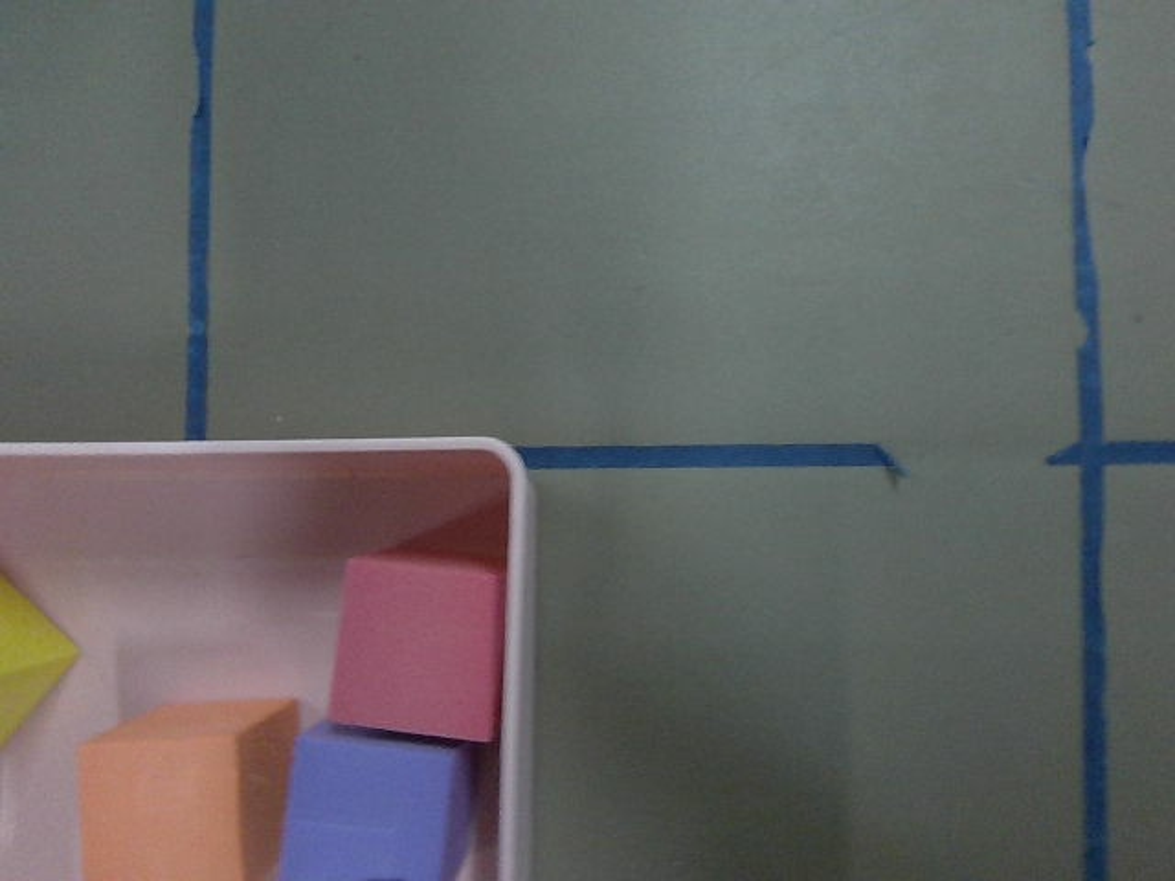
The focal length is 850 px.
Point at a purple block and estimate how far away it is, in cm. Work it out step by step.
Pixel: (380, 802)
Edges: (291, 800), (470, 820)
Apparent size = sqrt((470 - 291)**2 + (820 - 800)**2) = 180 px
Actual size ~ 6.8 cm
Distance from the camera = focal length * actual size / apparent size = 850 * 6.8 / 180 = 32.1 cm
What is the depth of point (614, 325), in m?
0.38
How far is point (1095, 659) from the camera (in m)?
0.36
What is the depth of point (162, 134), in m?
0.40
